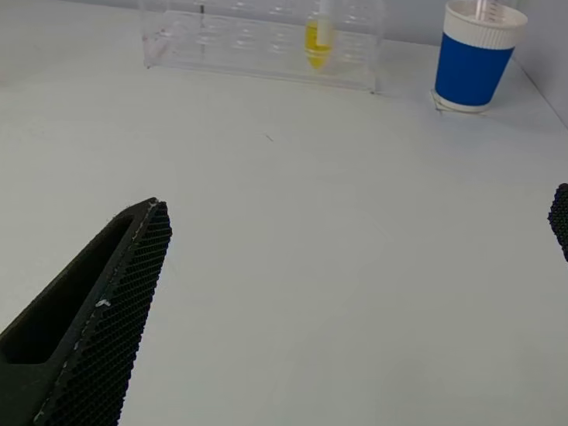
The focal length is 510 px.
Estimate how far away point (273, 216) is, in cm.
34.4
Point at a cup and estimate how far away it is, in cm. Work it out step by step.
Location: (480, 40)
Opposite edges: (472, 111), (486, 17)
Size in the image = √((486 − 472)² + (111 − 17)²) = 95 px
Physical size ≈ 9.1 cm
Depth = focal length × physical size ÷ size in the image = 510 × 9.1 ÷ 95 = 48.9 cm
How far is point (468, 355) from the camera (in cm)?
27.1
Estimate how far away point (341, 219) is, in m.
0.350
